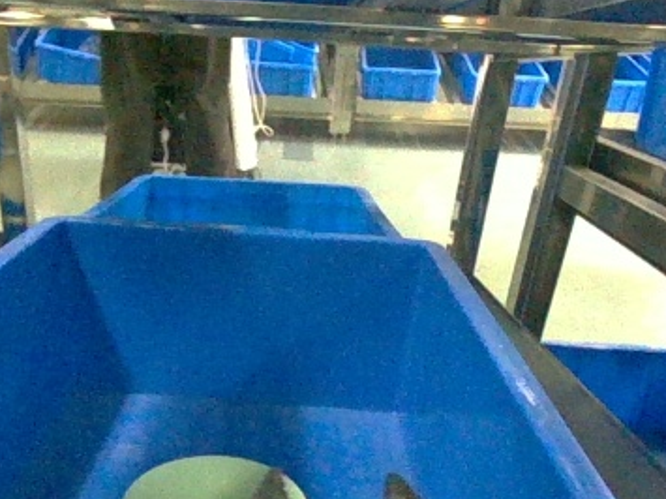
### Tell me the distance between the spot at pixel [484, 325] and the spot at pixel [102, 456]. [m] Tell me briefly.
Somewhere around 0.334m.

### In this picture, how far from the camera is the spot at pixel [329, 469], in m? Answer in a sentence.
I'd say 0.628m.

### Is the spot at pixel [2, 149] set back farther from the camera than the spot at pixel [484, 325]?
Yes

### Quick one: the spot at pixel [370, 483] nearer the lens than the spot at pixel [209, 197]?
Yes

### From this vantage point, how far off is the spot at pixel [34, 239], in m? Tell me briefly.
About 0.608m.

